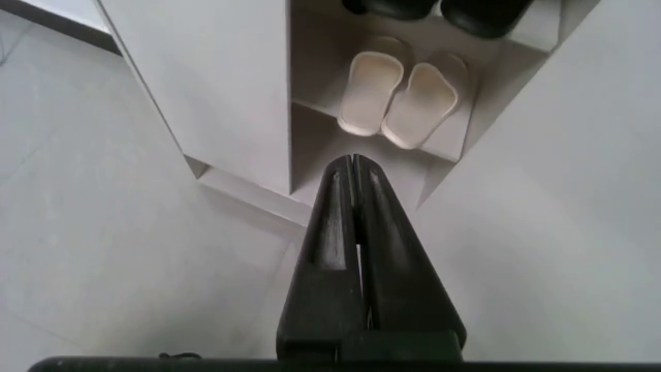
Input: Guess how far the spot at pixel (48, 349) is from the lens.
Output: Approximately 660 mm
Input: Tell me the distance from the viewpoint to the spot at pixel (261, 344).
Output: Approximately 672 mm
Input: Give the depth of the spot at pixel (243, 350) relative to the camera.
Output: Approximately 669 mm
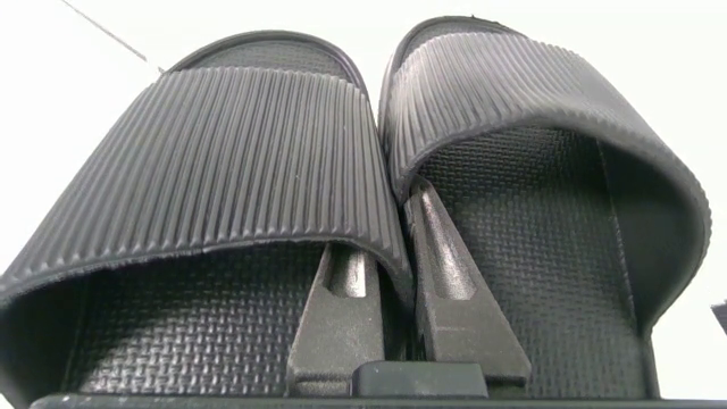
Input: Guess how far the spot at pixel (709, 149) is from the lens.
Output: Approximately 324 mm
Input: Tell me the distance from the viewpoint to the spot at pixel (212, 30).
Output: Approximately 404 mm
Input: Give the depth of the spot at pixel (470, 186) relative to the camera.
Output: Approximately 154 mm
